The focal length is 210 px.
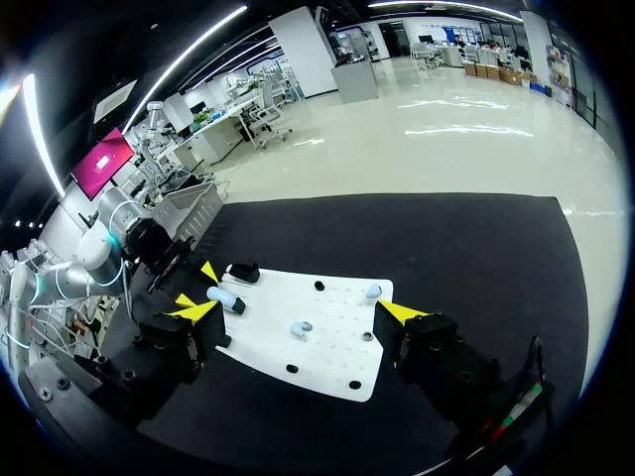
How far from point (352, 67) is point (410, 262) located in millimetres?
3898

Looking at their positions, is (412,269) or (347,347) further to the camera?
(412,269)

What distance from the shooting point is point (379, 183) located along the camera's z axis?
157.2cm

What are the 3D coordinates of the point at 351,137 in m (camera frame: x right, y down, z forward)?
(0.548, -1.128, 2.292)

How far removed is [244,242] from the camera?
430mm

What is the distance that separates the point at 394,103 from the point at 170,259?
3.562m

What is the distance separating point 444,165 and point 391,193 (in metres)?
1.536

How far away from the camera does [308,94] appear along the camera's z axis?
4.371 m

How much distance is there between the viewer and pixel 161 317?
63 mm

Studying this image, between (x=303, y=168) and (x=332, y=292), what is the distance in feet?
6.798

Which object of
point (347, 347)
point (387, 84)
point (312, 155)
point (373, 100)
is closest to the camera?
point (347, 347)

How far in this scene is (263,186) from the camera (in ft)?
7.361

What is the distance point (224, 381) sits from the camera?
23.8cm

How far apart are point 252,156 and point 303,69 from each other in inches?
112.28

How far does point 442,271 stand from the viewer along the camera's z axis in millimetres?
238

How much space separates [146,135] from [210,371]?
2.980m

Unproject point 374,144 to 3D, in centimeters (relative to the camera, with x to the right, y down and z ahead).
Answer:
(72.8, -92.7, 200.9)

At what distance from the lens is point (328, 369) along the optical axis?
209 millimetres

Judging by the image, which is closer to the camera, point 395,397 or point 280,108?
point 395,397

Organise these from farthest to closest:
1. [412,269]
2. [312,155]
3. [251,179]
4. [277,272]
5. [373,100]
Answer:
1. [373,100]
2. [251,179]
3. [312,155]
4. [277,272]
5. [412,269]

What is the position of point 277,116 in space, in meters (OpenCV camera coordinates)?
(-0.423, -1.714, 2.773)

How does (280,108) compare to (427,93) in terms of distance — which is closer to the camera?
(427,93)

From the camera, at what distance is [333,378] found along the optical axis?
199 millimetres
